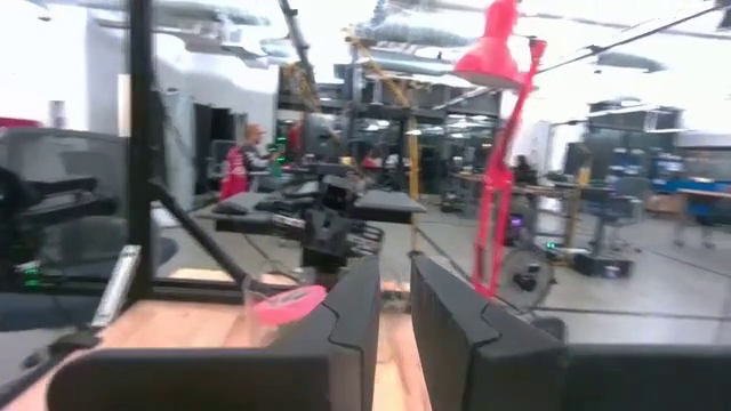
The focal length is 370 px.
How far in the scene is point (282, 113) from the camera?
6008 millimetres

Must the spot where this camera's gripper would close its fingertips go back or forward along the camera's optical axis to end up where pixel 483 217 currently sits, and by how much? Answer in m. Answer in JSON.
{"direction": "forward", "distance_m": 0.549}

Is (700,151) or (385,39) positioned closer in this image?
(385,39)

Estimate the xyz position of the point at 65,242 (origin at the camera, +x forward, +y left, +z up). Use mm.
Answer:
(1646, 1336, -157)

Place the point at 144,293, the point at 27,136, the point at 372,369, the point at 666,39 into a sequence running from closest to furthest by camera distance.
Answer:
the point at 372,369
the point at 144,293
the point at 27,136
the point at 666,39

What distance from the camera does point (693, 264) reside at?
5008 mm

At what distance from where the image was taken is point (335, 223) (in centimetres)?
56.1

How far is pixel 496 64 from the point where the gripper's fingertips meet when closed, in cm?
56.0

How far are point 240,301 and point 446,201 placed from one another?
6690 mm

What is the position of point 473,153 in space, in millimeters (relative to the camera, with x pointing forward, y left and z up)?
(6756, -2031, 991)

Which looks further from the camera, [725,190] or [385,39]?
[725,190]

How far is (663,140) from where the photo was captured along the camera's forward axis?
5.705m

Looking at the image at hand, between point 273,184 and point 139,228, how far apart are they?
4.333 metres

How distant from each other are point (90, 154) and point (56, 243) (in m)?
0.451

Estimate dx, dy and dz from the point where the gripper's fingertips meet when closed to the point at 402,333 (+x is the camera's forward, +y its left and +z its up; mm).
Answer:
(565, -63, -212)

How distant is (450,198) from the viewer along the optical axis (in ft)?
23.326

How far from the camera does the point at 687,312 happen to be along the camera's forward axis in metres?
3.310

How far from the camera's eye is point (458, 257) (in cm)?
455.9

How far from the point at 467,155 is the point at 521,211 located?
1.881 m

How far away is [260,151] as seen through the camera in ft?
17.192

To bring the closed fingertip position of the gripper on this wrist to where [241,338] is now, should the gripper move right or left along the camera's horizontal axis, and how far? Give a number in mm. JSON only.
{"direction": "left", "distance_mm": 210}

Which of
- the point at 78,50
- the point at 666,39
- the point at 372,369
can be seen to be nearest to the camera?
the point at 372,369

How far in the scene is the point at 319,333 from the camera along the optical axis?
0.201ft

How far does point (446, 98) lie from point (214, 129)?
3.996 meters

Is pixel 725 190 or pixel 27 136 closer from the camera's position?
pixel 27 136

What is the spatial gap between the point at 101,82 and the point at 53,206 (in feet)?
17.660

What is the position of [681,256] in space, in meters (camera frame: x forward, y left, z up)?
(5.302, -4.629, -0.706)
